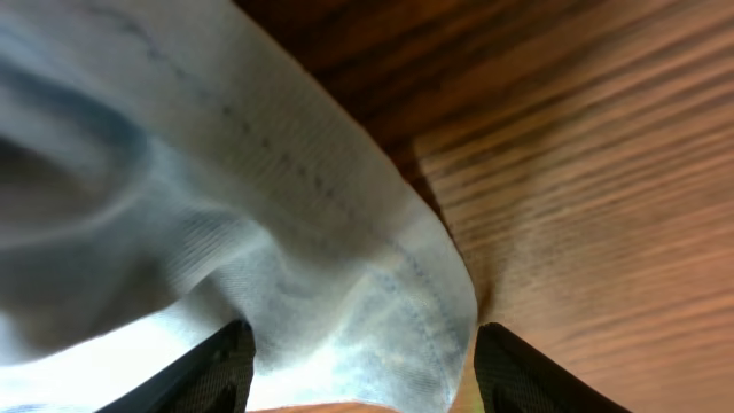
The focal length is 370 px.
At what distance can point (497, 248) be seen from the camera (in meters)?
0.078

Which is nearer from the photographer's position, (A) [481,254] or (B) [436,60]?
(B) [436,60]

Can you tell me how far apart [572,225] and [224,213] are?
0.067 meters

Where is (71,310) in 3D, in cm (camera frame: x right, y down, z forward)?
(-6.0, 2.2, 7.6)

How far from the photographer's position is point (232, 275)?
0.076 metres

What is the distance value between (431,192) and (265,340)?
55mm

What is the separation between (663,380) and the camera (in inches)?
5.13

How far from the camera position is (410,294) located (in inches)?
3.12

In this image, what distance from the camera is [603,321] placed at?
10.1 centimetres

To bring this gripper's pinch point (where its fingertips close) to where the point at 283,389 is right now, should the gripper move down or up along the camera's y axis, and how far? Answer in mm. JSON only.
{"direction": "down", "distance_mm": 20}

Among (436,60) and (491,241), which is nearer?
(436,60)

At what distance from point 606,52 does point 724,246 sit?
62 millimetres

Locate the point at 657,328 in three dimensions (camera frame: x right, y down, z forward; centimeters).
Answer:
(8.4, 3.5, 10.5)

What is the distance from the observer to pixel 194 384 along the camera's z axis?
6.4cm

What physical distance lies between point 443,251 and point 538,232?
20 mm

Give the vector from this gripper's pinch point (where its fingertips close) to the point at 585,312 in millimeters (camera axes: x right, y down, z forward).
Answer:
(59, -6, 3)

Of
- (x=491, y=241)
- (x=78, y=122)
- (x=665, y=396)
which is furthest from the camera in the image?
(x=665, y=396)

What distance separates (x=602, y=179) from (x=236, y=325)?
3.26 inches

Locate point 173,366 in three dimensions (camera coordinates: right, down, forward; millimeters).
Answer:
(-35, 29, 67)

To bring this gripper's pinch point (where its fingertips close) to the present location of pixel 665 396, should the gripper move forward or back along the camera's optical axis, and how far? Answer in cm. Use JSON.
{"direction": "forward", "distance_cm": 4.6}

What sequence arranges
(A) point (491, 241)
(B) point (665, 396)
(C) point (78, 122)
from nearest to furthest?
(C) point (78, 122), (A) point (491, 241), (B) point (665, 396)

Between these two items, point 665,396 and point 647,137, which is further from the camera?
point 665,396

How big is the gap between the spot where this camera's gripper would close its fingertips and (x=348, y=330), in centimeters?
0.8

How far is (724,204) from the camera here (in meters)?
0.071

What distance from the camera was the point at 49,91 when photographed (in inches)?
1.90

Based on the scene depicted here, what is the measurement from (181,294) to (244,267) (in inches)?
0.61

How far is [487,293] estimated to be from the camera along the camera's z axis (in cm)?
9.0
